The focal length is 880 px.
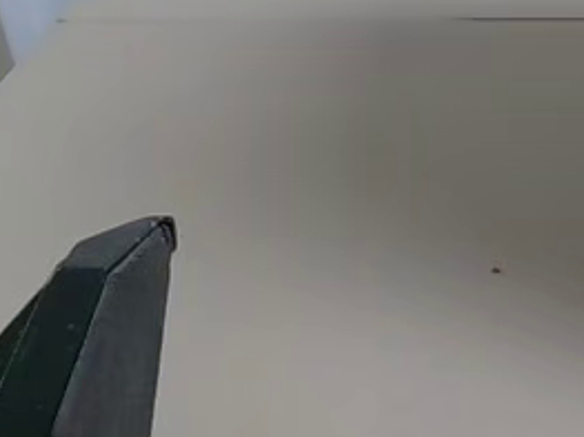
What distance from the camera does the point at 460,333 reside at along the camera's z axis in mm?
226

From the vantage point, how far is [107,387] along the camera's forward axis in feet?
0.270

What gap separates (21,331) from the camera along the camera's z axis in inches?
3.12

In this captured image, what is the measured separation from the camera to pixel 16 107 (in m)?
0.372

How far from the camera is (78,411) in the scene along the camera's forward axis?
75mm

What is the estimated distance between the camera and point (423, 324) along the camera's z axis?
230 millimetres
